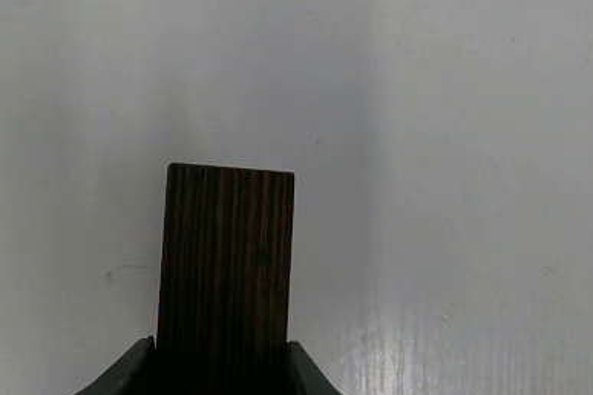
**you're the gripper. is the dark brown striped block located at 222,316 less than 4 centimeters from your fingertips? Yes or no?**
Yes.

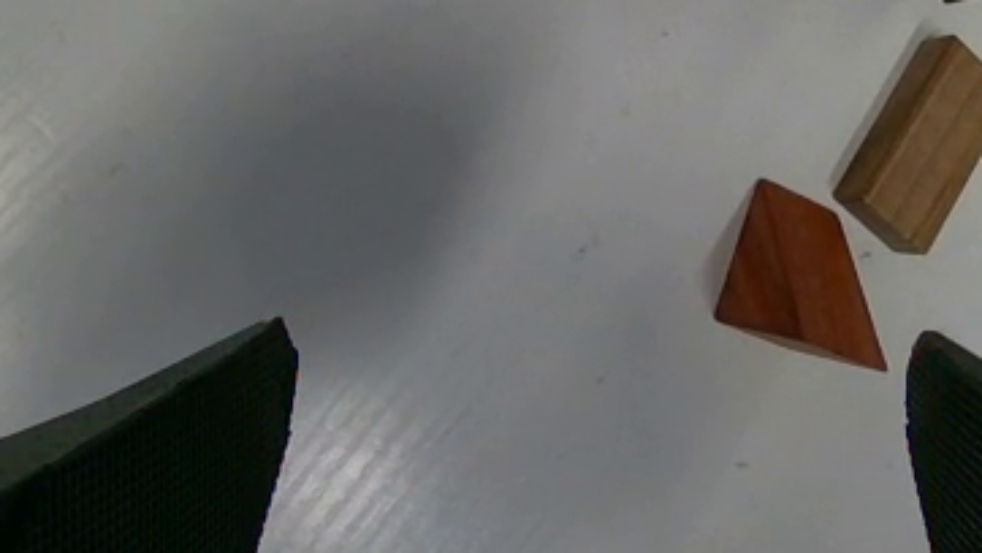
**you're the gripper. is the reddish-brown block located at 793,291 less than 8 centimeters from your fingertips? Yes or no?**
No.

